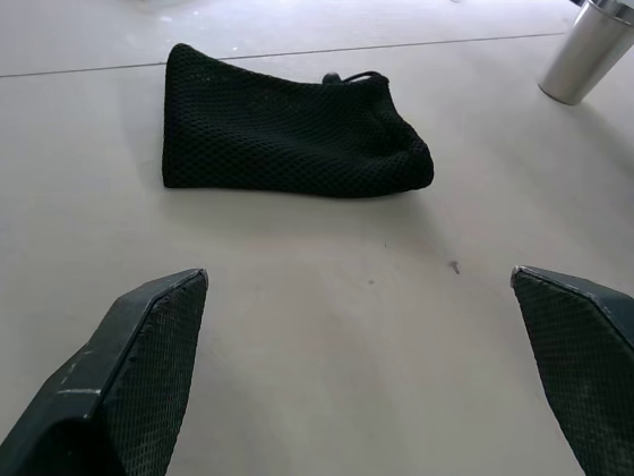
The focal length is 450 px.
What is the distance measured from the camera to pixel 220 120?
0.221 metres

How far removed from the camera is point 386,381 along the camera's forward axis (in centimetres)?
17.1

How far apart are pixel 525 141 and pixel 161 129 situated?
26.9 centimetres

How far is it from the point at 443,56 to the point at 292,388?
0.349 meters

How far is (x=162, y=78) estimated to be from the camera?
0.852ft

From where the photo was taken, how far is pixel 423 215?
0.248 metres

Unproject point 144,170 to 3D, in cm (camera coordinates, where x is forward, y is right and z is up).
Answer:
(20.9, -8.0, 3.2)

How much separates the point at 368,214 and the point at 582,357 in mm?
165

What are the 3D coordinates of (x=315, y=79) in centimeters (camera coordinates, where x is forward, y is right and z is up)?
(31.1, -0.1, 10.9)

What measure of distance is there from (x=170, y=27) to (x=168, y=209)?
16.6cm

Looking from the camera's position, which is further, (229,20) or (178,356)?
(229,20)

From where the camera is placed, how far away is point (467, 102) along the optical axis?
0.358m

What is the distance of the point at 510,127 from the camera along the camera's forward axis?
1.158 feet

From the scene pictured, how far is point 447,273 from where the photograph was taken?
0.729ft

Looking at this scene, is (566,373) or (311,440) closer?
(566,373)

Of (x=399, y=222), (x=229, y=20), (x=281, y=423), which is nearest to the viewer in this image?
(x=281, y=423)

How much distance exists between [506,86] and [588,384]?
15.19 inches

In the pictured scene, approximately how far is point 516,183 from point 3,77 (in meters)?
0.302

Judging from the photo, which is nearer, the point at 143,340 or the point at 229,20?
the point at 143,340

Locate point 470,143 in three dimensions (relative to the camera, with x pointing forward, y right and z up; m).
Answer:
(0.316, 0.108, 0.067)

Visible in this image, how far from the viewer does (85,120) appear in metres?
0.220

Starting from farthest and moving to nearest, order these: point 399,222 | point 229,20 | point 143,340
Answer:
point 229,20, point 399,222, point 143,340

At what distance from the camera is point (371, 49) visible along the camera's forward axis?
0.366 metres
